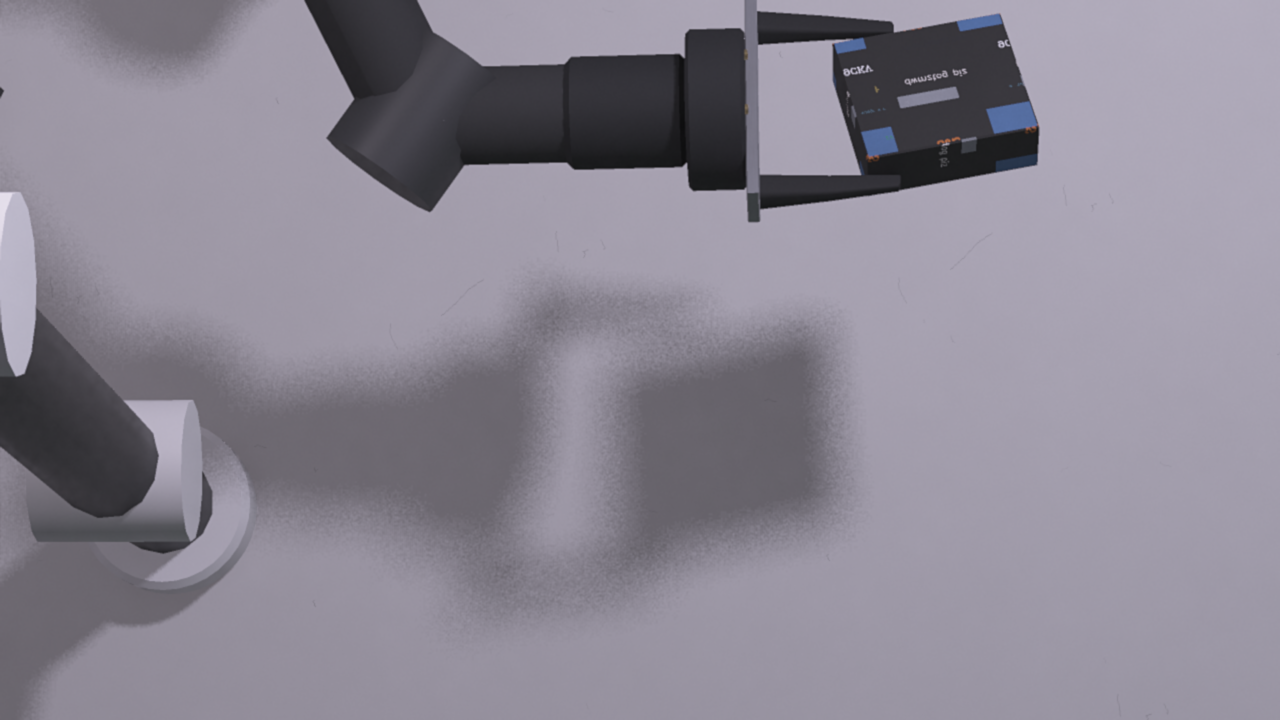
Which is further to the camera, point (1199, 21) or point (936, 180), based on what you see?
point (1199, 21)

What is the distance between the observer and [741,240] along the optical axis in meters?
2.007

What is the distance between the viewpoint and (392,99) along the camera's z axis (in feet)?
5.642

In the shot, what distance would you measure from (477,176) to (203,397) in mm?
193

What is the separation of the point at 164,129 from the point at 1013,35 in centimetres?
47.1

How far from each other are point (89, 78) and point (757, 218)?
49.0cm

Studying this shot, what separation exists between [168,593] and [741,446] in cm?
32.0

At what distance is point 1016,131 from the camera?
1.706 meters

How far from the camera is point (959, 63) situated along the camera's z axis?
1.732m

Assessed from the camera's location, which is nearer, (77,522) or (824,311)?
(77,522)

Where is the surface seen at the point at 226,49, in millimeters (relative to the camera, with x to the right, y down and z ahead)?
(-229, -172, 2031)

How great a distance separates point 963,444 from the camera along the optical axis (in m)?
1.987

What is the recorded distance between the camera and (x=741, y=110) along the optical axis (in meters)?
1.703

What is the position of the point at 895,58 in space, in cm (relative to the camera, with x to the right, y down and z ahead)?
(12.1, -14.3, 173.6)

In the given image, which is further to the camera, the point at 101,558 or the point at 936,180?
the point at 101,558

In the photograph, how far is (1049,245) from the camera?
200.2cm

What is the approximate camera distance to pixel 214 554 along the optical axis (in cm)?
195.5

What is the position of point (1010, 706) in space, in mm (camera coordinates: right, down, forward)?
(198, 186, 1966)

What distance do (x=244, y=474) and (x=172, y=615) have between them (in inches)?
3.54

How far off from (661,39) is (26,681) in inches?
19.39

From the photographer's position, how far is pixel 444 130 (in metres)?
1.721
